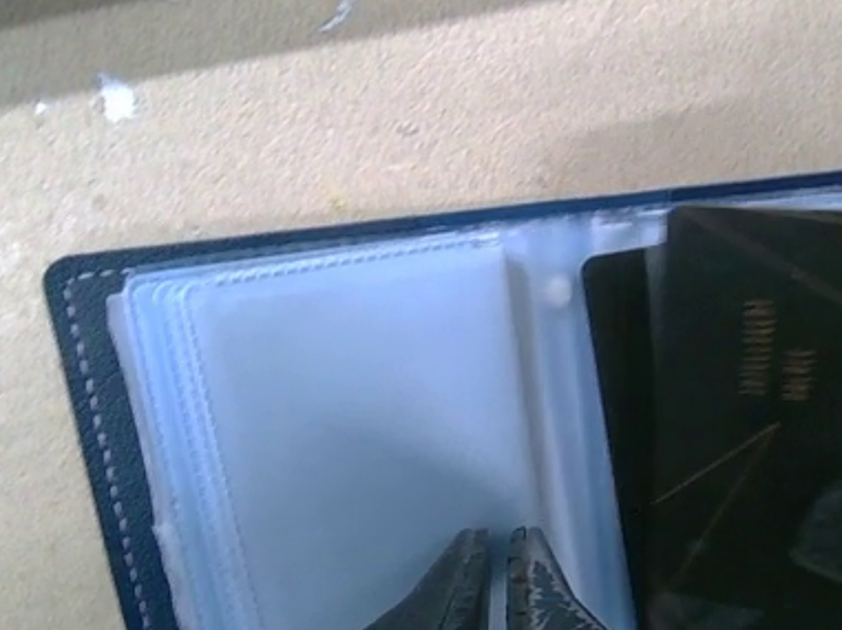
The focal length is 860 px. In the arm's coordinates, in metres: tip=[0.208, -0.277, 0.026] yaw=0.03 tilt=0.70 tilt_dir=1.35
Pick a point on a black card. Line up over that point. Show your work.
Black card: pixel (836, 345)
Spot straight below the gripper: (486, 525)
Error right in the image ≈ 0.046 m
Error up in the image ≈ 0.037 m
Image right, in the arm's axes = (cos(yaw), sin(yaw)) = (cos(0.03), sin(0.03)) = (1.000, 0.030)
Image up, in the arm's axes = (-sin(yaw), cos(yaw)) = (-0.030, 1.000)
Move = error right × image right + error up × image up = 0.046 × (1.000, 0.030) + 0.037 × (-0.030, 1.000) = (0.045, 0.038) m
Goal = tip + move = (0.208, -0.277) + (0.045, 0.038) = (0.253, -0.239) m
Length of the move = √(0.045² + 0.038²) = 0.059 m
Lined up already (within 0.02 m)? 0.059 ≥ 0.02, so no
